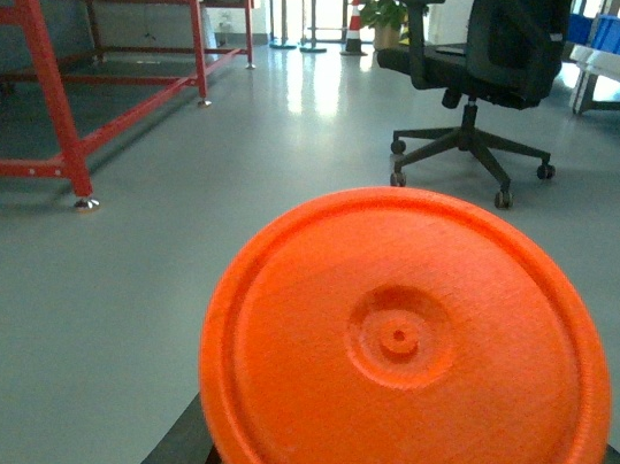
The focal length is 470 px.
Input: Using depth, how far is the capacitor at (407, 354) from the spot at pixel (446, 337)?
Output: The segment joining the capacitor at (407, 354) and the spot at pixel (446, 337) has a length of 0.6 centimetres.
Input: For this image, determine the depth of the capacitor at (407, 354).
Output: The camera depth at the capacitor at (407, 354) is 6.2 centimetres.
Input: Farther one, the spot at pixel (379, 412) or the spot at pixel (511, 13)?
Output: Of the pair the spot at pixel (379, 412) and the spot at pixel (511, 13), the one farther out is the spot at pixel (511, 13).
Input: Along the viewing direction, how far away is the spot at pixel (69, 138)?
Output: The distance between the lens and the spot at pixel (69, 138) is 138.5 centimetres.
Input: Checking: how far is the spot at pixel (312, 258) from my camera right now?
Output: The spot at pixel (312, 258) lies at roughly 6.4 centimetres from the camera.
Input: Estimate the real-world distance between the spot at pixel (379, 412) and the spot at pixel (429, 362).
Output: Measured in 3D, the distance from the spot at pixel (379, 412) to the spot at pixel (429, 362) is 1.0 centimetres.
